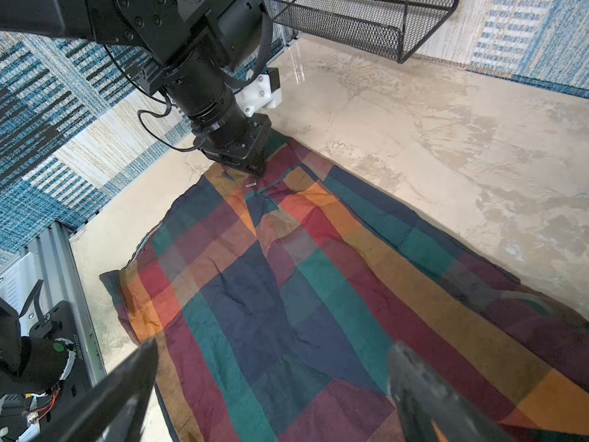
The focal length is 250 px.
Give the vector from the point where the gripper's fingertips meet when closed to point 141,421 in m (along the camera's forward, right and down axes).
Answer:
(-0.014, -0.042, 0.014)

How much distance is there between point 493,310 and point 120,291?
472 millimetres

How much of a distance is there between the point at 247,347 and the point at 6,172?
0.547 meters

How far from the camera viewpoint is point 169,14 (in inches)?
7.23

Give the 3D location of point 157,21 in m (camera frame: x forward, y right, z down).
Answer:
(0.181, -0.106, -0.144)

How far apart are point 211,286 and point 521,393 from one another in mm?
324

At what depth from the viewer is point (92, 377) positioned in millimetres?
325

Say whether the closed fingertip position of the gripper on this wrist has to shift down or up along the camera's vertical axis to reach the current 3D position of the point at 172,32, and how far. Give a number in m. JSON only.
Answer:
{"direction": "up", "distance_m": 0.192}

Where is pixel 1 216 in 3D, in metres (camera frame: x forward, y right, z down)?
(0.442, -0.584, -0.009)

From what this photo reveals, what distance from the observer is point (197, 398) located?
28.7 cm

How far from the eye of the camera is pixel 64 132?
450mm

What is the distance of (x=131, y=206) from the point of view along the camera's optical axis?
475 mm

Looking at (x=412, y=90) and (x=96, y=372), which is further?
(x=412, y=90)

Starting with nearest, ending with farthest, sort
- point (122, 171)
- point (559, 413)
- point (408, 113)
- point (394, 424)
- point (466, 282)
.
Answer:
1. point (559, 413)
2. point (394, 424)
3. point (466, 282)
4. point (408, 113)
5. point (122, 171)

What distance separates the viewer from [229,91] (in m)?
0.272

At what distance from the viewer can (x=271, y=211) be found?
0.367m

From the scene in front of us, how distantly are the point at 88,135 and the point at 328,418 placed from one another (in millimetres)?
624

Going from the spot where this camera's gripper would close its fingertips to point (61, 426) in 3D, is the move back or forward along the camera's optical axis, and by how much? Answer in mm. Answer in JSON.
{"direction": "back", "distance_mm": 40}

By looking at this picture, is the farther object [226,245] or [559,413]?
[226,245]

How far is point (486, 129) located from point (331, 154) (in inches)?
8.45

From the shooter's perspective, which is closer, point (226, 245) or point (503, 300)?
point (503, 300)

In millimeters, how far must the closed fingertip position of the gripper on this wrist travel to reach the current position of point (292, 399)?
213

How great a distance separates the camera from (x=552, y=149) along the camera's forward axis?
341 mm

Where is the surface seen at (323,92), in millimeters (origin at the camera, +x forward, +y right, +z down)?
(501, 55, -241)

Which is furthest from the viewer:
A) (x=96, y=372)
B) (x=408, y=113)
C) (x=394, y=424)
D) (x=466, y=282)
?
(x=408, y=113)

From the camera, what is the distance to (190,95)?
0.238 meters

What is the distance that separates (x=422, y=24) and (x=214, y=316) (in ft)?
1.678
